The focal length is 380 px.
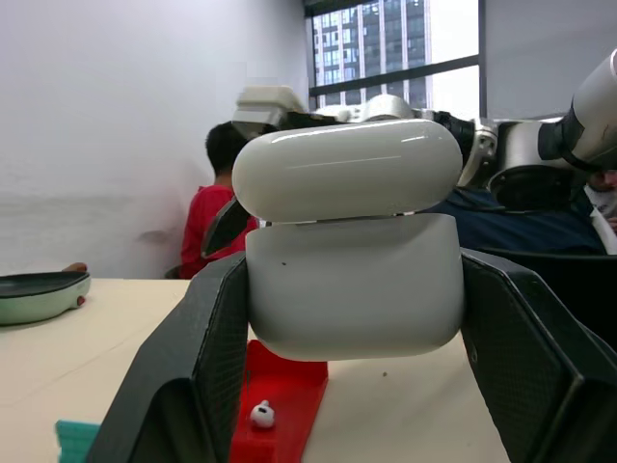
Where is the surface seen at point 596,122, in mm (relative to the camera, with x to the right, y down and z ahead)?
(221, -84, 276)

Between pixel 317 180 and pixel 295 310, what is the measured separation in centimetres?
2.9

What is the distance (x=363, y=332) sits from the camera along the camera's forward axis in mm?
83

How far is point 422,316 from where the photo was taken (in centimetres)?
8.1

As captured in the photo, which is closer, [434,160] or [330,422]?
[434,160]

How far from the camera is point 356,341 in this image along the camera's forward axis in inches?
3.32

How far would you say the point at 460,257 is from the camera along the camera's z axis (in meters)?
0.089

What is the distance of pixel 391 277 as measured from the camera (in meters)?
0.084

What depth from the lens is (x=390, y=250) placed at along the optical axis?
8.6cm

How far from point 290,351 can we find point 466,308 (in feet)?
0.136

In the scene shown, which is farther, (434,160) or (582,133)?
(582,133)

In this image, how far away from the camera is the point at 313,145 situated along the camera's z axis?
0.266ft

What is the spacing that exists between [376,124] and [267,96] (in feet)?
0.633

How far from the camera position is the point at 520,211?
0.363 meters

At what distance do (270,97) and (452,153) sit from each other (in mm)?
201

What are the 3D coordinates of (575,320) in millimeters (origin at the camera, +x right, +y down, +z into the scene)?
(47, 15, 63)

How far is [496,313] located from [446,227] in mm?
23

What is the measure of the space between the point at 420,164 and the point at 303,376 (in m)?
0.295

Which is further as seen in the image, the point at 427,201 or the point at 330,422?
the point at 330,422

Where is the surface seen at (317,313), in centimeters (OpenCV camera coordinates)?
(0.4, 1.7, 8.5)

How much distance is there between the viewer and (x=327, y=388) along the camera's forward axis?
0.328m
